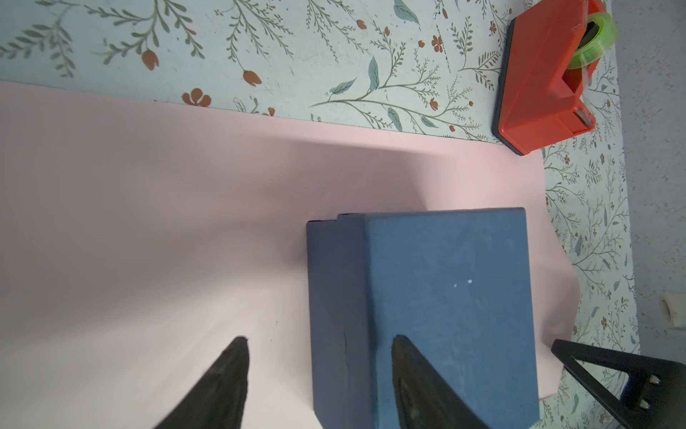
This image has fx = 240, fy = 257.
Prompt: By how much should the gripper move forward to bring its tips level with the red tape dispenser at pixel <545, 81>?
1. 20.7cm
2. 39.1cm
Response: 1.

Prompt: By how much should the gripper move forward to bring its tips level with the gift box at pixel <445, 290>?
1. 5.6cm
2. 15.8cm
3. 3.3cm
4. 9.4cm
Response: 3.

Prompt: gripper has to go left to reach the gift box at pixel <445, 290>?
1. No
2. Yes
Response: 1.

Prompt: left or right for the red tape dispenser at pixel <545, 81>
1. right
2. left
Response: 1.

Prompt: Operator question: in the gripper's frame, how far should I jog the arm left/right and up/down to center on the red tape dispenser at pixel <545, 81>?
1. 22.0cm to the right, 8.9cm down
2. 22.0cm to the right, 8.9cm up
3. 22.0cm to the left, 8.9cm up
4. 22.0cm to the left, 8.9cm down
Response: 2.

